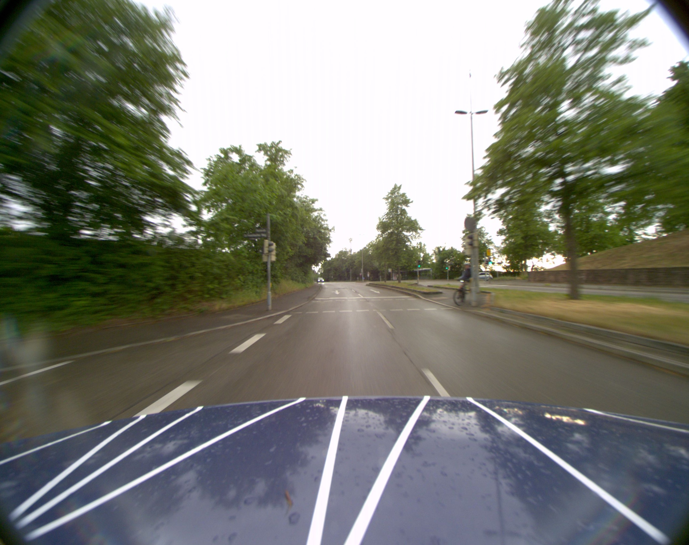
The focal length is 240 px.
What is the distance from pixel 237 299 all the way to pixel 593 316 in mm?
12692

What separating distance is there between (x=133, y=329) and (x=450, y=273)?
2225 inches

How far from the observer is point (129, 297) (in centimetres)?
756

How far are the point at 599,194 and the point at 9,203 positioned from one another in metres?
16.8

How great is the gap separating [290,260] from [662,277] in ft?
92.2

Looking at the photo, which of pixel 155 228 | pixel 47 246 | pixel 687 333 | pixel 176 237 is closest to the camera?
pixel 687 333

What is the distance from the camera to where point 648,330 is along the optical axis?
4873 mm

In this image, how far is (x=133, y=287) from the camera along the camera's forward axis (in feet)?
24.6

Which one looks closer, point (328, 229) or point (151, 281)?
point (151, 281)

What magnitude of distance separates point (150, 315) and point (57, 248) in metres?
2.74

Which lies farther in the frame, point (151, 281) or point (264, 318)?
point (264, 318)

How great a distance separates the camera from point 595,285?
19306mm

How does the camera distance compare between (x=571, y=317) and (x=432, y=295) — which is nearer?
(x=571, y=317)

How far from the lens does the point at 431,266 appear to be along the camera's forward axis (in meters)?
64.4

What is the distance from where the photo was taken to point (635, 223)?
604 cm

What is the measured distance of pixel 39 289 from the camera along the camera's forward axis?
6.06 meters

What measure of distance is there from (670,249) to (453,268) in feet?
124

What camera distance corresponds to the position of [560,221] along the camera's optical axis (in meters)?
8.63

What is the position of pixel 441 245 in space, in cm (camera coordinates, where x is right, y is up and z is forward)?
(2284, 706, 5804)

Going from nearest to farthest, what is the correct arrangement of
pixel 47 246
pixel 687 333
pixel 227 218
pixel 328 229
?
pixel 687 333, pixel 47 246, pixel 227 218, pixel 328 229

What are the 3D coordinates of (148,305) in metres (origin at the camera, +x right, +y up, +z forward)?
(-6.58, -1.01, 8.08)

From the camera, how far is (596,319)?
6.10 metres

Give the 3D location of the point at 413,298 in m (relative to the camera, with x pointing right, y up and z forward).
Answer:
(4.40, -1.53, 15.84)
